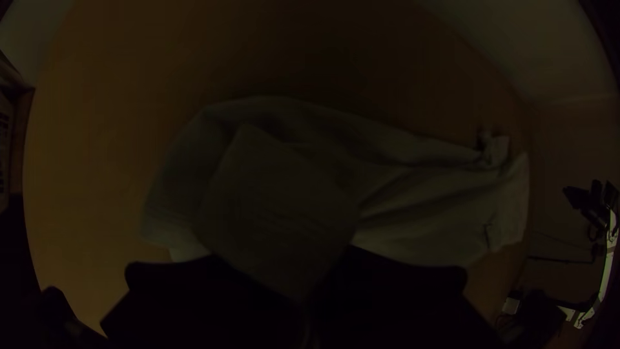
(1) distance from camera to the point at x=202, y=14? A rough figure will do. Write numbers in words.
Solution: Thirteen centimetres
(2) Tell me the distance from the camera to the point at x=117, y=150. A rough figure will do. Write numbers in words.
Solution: Eleven centimetres
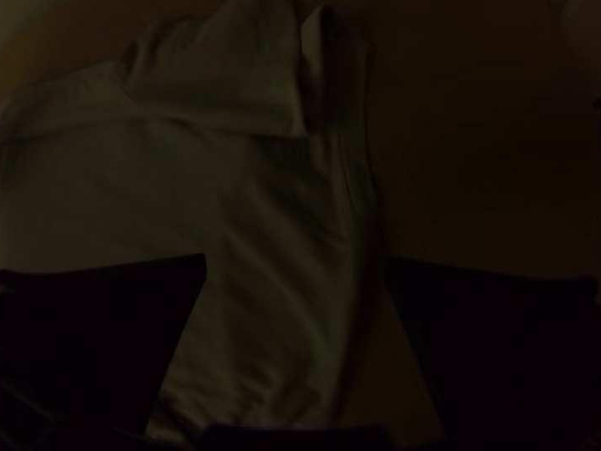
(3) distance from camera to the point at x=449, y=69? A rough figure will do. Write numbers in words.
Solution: Twenty centimetres
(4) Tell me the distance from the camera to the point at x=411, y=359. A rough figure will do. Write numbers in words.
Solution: Nineteen centimetres
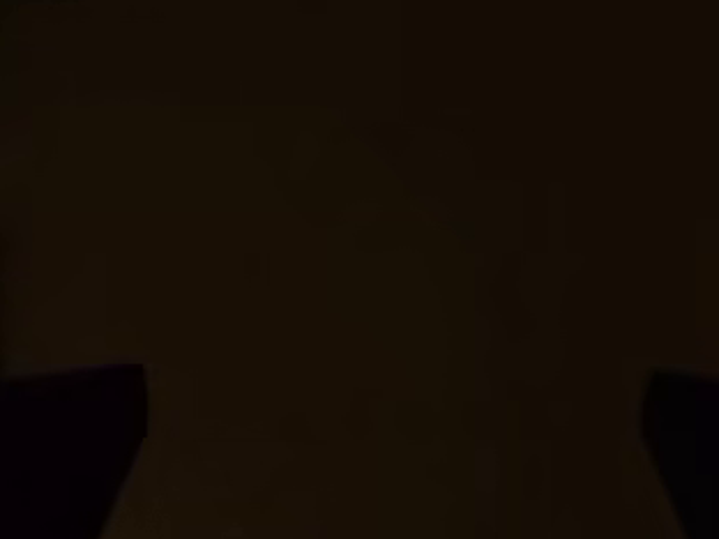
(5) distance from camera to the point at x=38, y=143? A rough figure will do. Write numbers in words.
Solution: Thirty-nine centimetres
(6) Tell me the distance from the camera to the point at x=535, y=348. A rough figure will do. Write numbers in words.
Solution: Thirty centimetres
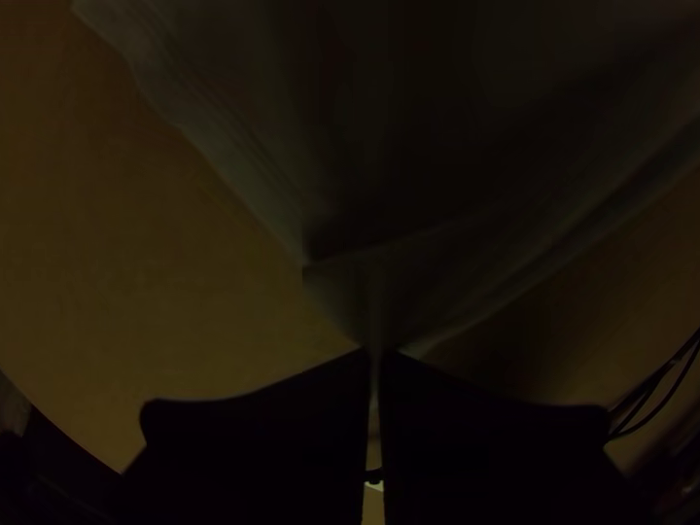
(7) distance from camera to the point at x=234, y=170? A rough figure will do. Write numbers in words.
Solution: Eleven centimetres
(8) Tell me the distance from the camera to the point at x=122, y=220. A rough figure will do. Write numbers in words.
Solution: Eleven centimetres
